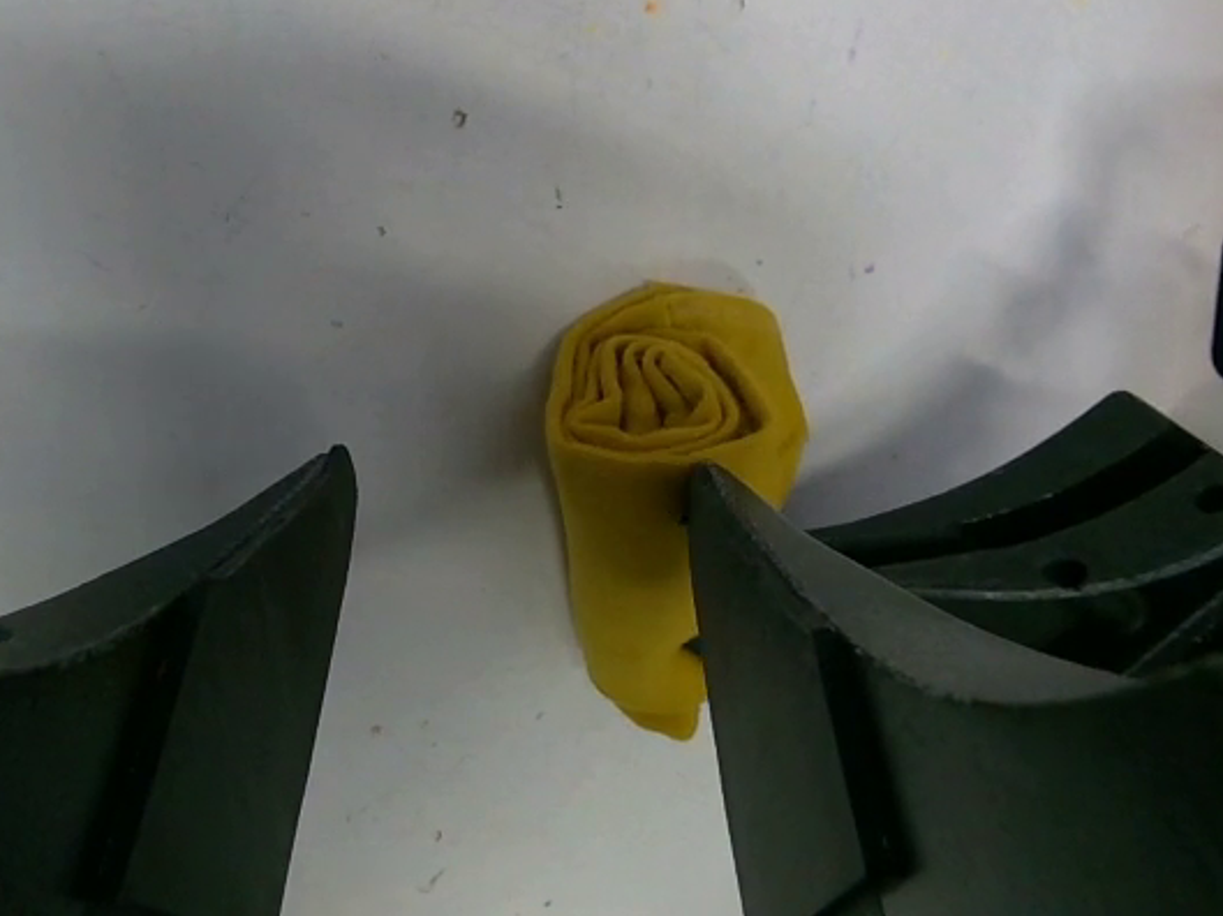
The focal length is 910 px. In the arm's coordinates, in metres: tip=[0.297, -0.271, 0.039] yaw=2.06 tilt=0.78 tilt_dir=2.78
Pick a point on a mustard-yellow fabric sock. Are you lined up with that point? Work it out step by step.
Mustard-yellow fabric sock: at (676, 375)
Going straight down, the gripper lands at: (435, 416)
Offset right in the picture ≈ 0.040 m
Offset up in the picture ≈ 0.006 m
Picture right, in the arm's axes = (cos(yaw), sin(yaw)) = (cos(2.06), sin(2.06)) = (-0.470, 0.883)
Picture up, in the arm's axes = (-sin(yaw), cos(yaw)) = (-0.883, -0.470)
Move = offset right × picture right + offset up × picture up = 0.040 × (-0.470, 0.883) + 0.006 × (-0.883, -0.470) = (-0.024, 0.033) m
Target = tip + move = (0.297, -0.271) + (-0.024, 0.033) = (0.273, -0.238) m
Length of the move = √((-0.024)² + 0.033²) = 0.041 m
Lined up (within 0.02 m)? 0.041 ≥ 0.02, so no
